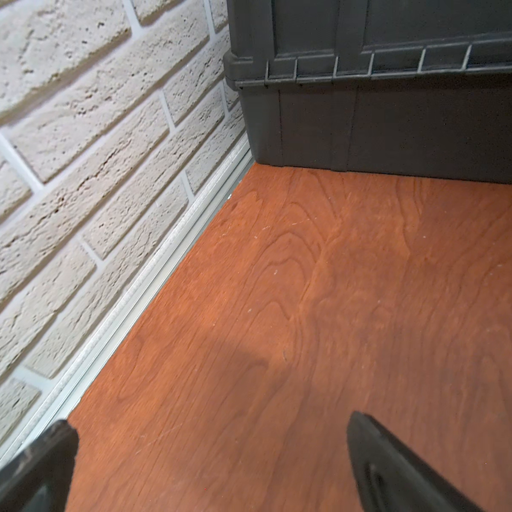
Tell me if the black toolbox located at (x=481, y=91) is further right than the fingers. Reply YES or NO. YES
Forward gap along the tool axis between gripper tips and the black toolbox? roughly 7.0 in
